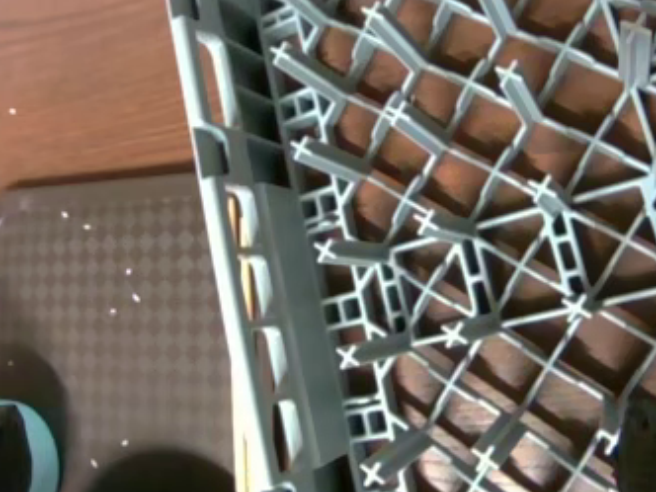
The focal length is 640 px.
In camera coordinates, the spot at pixel 125,68 has a depth of 0.498 metres.
Of the spot at pixel 623,58 and the spot at pixel 328,481, the one nearer the lens is the spot at pixel 623,58.
Seen from the camera, the spot at pixel 279,283 lies at a depth of 0.365 metres.
